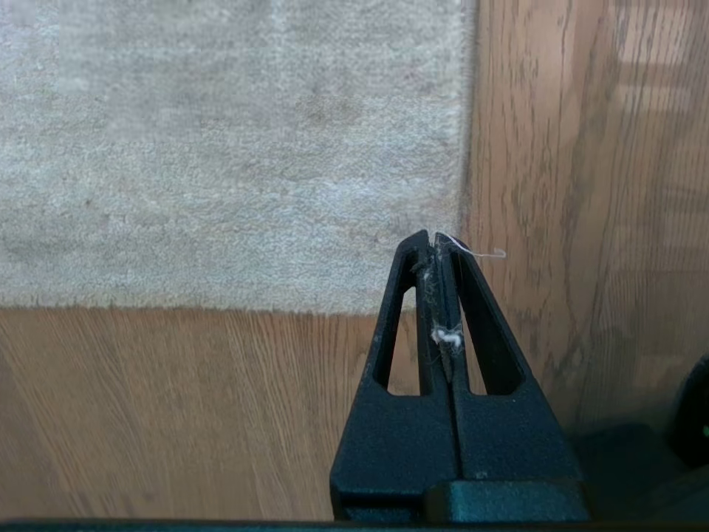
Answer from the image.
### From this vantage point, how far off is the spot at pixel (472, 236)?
approx. 44.8 centimetres

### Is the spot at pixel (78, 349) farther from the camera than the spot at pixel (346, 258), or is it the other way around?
the spot at pixel (78, 349)

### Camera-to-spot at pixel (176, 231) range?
approx. 46.4 centimetres

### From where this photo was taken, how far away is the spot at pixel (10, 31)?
approx. 40.8 centimetres

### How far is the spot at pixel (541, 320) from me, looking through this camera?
approx. 47.5 centimetres

